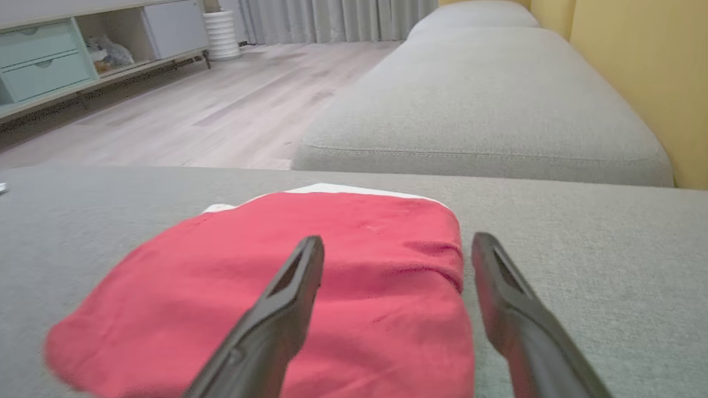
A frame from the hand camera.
Prompt: Point (268,46) farther than point (105,385) by (mm)? Leave out the unit.
Response: 3524

Prompt: Point (386,30) farther than point (247,356) by (mm)? Leave out the unit.
Response: 3352

Prompt: Point (448,1) farther than point (74,323) by (mm)? Leave out the unit.
Response: 2328

